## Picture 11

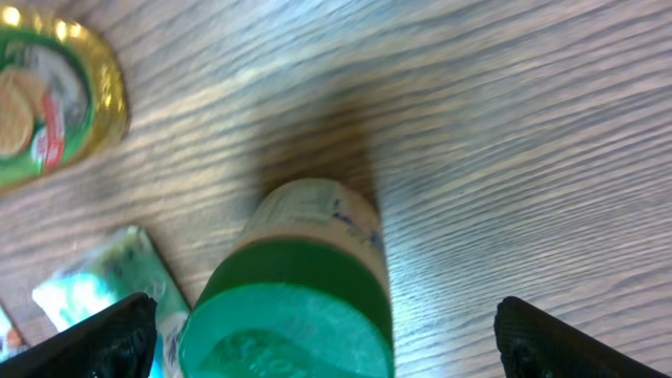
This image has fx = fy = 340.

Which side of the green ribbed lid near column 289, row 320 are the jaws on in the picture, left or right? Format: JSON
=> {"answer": "right"}
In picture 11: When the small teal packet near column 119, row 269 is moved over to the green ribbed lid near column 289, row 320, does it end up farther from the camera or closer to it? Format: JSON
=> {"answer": "closer"}
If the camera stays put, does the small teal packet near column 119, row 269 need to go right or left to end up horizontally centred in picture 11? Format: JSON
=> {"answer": "right"}
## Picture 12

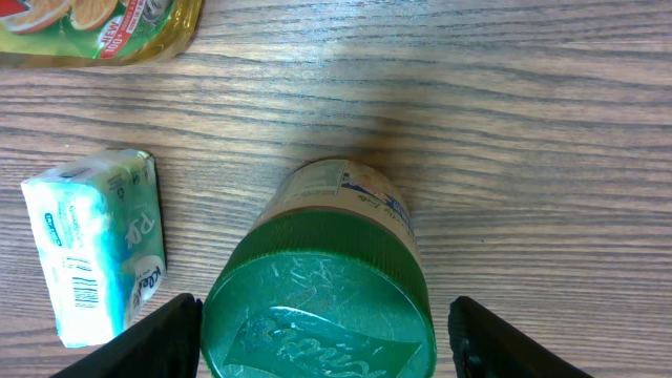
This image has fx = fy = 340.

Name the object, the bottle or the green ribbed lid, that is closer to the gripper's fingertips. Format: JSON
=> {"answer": "green ribbed lid"}
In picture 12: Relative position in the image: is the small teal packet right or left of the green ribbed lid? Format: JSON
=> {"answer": "left"}
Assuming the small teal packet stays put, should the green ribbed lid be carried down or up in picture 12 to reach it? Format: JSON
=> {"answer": "up"}
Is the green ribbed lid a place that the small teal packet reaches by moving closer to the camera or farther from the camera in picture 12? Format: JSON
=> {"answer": "closer"}
